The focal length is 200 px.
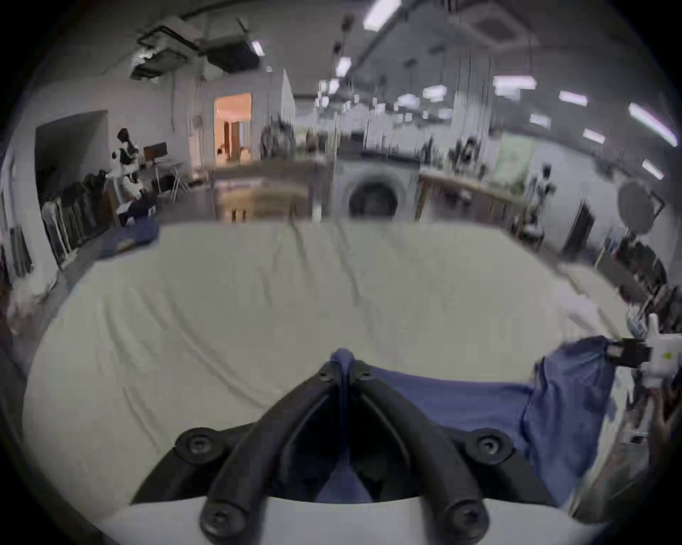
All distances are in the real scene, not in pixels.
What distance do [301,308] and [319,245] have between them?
261mm

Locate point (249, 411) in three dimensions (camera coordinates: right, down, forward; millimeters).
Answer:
(-126, 190, 219)

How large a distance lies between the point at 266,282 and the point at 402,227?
605 millimetres

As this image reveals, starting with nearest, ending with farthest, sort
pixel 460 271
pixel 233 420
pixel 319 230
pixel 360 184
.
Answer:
pixel 233 420 < pixel 460 271 < pixel 319 230 < pixel 360 184

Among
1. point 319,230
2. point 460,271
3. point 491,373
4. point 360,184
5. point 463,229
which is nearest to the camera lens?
point 491,373

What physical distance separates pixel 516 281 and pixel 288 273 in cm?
80.6

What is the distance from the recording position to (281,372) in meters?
0.279

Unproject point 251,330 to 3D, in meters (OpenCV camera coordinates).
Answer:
(-0.160, 0.102, 0.329)

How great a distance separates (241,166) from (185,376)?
124.1 cm

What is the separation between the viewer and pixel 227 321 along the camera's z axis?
0.333m

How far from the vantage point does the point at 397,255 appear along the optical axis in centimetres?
61.2

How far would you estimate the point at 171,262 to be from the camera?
43.3 cm

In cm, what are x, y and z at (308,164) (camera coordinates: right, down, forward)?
(-20.7, -69.7, 116.3)

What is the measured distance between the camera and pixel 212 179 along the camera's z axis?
1.143 metres

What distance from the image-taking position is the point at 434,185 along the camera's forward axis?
129.0 cm

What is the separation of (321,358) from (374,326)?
0.404 ft

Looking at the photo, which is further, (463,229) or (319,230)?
(463,229)

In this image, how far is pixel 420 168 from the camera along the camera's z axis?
3.940 feet

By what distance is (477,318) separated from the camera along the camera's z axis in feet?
1.377

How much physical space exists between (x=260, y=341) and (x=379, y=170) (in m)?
1.207

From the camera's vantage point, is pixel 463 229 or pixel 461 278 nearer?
pixel 461 278

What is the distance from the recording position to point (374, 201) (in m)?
1.321

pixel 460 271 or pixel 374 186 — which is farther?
pixel 374 186
